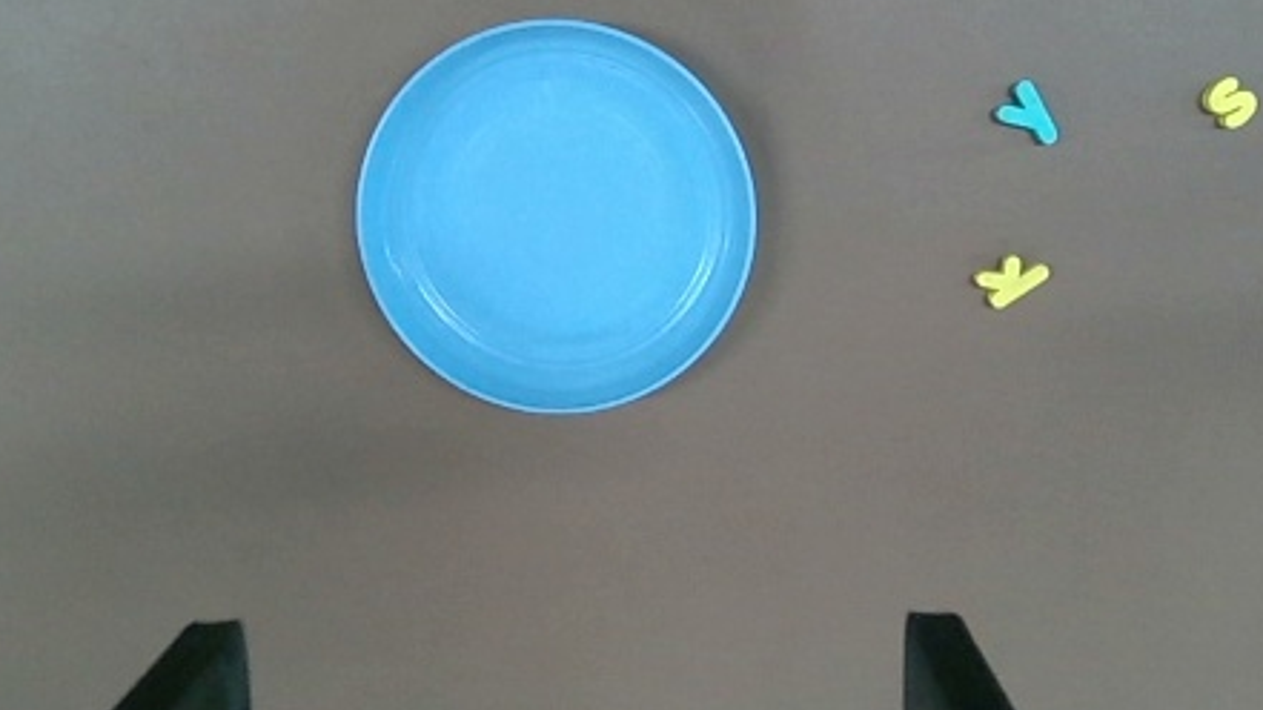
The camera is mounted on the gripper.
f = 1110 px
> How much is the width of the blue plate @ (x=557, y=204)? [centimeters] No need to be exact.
roughly 20 cm
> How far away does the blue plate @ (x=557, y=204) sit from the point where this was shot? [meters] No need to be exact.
roughly 0.57 m
